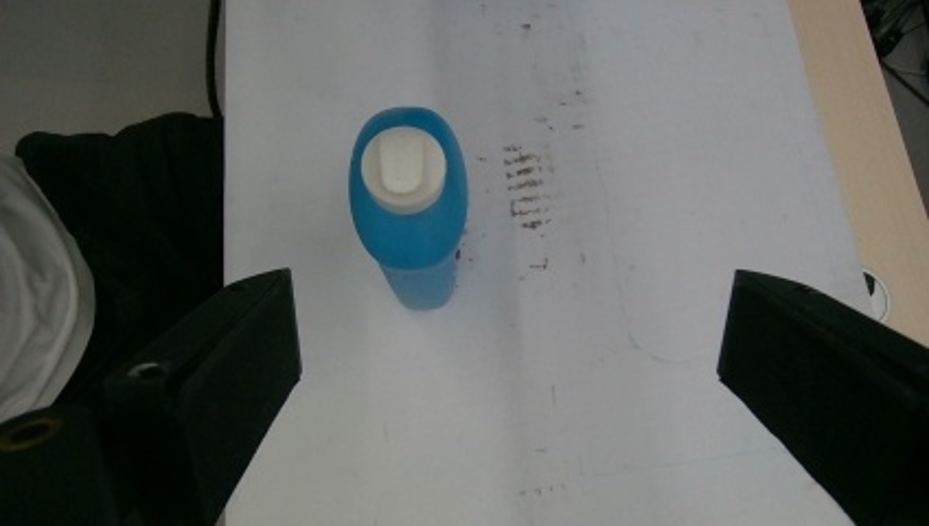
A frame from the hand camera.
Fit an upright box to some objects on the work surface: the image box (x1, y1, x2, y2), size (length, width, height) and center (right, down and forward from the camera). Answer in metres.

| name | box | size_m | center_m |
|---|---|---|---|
| blue bottle | [348, 107, 467, 311] | [0.078, 0.049, 0.195] | [-0.028, -0.020, 0.272] |

